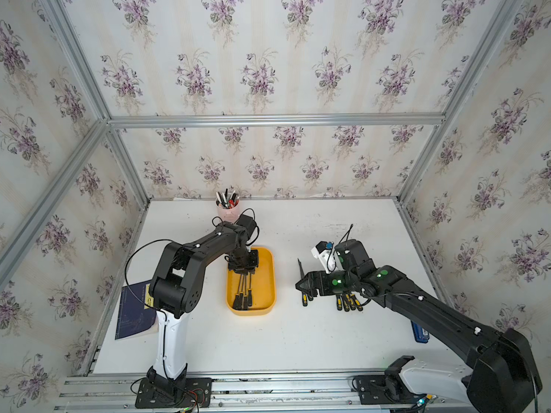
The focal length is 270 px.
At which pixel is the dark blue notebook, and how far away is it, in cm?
(133, 319), 87.0 cm
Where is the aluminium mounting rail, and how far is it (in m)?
(286, 392), 0.763 m
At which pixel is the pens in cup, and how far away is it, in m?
(224, 200), 1.091 m
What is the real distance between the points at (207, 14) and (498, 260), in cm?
109.1
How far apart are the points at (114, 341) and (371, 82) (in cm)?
117.3
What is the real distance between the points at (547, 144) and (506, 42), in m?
0.326
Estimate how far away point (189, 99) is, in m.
0.931
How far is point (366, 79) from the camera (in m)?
0.893
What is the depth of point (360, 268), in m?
0.631
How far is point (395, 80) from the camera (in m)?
0.894
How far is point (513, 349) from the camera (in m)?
0.402
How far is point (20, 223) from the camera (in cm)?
63.6
